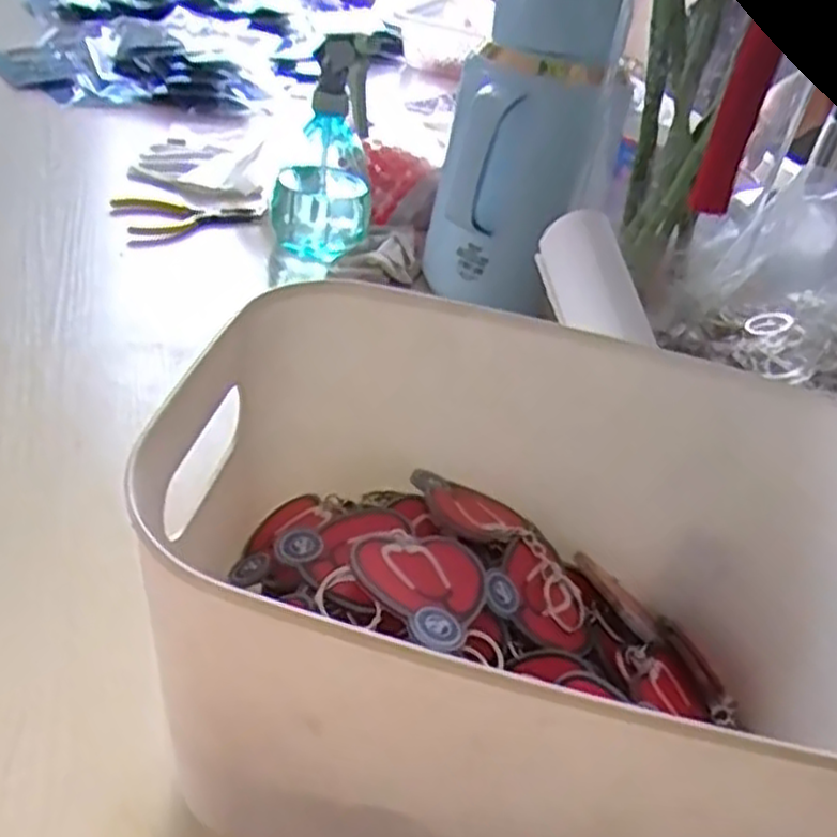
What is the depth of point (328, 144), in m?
0.655
